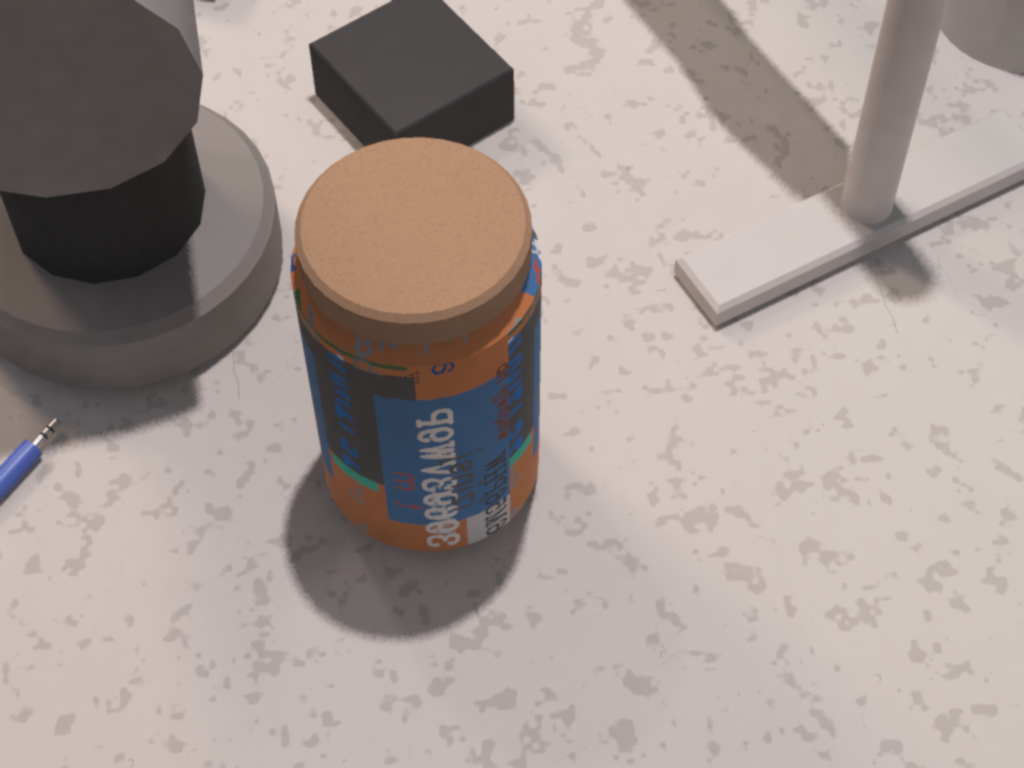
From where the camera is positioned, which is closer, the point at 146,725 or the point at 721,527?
the point at 146,725

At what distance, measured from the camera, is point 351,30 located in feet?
2.428

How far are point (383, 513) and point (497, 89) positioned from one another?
0.204 meters

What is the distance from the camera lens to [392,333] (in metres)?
0.529

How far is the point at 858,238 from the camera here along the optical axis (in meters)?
0.703

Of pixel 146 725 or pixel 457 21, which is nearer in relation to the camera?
pixel 146 725

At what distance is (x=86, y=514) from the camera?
0.649m

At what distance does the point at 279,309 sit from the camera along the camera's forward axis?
27.54 inches

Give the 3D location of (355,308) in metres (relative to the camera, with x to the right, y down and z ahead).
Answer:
(-0.046, -0.022, 0.526)

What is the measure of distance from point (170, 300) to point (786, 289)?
23.5 cm

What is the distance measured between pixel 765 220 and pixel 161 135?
24.8 cm

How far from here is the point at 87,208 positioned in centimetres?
62.9

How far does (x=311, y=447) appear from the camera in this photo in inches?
26.15

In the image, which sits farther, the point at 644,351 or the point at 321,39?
the point at 321,39

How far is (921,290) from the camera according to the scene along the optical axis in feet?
2.308

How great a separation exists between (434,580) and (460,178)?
15.6cm

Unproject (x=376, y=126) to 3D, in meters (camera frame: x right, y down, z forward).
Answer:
(-0.054, -0.103, 0.721)
